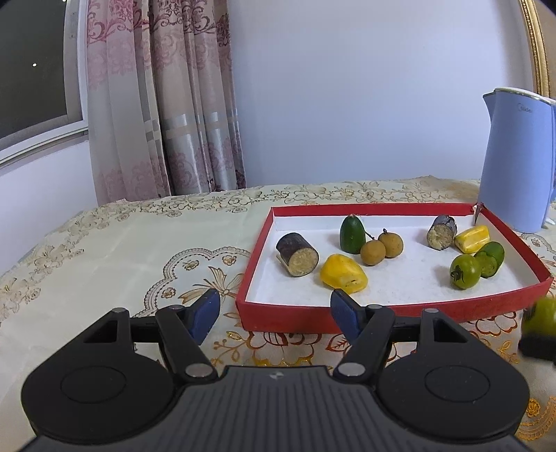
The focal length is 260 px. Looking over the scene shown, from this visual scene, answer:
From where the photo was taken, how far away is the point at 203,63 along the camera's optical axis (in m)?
0.811

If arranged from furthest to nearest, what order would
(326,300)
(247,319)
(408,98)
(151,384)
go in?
(408,98)
(326,300)
(247,319)
(151,384)

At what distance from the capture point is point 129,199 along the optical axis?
698 mm

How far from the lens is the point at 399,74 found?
2.559 ft

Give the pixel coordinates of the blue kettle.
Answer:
(514,163)

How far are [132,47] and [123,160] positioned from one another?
0.364m

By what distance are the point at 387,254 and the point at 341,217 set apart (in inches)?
3.63

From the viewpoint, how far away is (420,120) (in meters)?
0.833

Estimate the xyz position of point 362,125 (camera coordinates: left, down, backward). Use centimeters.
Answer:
(-34.8, -42.7, -95.4)

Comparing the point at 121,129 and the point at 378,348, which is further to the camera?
the point at 121,129

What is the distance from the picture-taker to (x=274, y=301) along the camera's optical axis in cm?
23.2

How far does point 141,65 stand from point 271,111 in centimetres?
62.0

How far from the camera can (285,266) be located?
0.258 m

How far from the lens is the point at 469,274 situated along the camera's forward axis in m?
0.194

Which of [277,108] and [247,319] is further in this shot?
[277,108]

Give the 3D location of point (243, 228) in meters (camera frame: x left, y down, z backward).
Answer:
(0.048, -0.004, -0.369)

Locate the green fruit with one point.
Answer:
(544,314)

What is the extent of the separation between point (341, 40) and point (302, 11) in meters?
0.222

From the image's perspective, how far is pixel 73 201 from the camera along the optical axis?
682 mm
